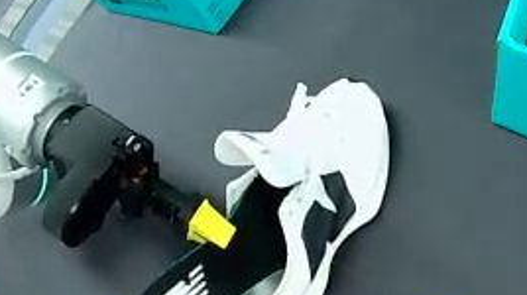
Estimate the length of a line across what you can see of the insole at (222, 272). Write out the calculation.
True size ~ 5.7 cm
Edge pixels: (197, 247), (244, 294)
Apparent size = sqrt((244 - 197)**2 + (294 - 247)**2) = 66 px
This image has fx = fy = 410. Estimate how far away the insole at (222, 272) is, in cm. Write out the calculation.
Depth = focal length * true size / apparent size = 410 * 5.7 / 66 = 35.4 cm
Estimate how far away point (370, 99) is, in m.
0.429
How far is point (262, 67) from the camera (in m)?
0.559
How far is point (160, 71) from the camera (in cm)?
64.4
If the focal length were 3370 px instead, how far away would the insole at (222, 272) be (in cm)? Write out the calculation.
Depth = focal length * true size / apparent size = 3370 * 5.7 / 66 = 291.0 cm
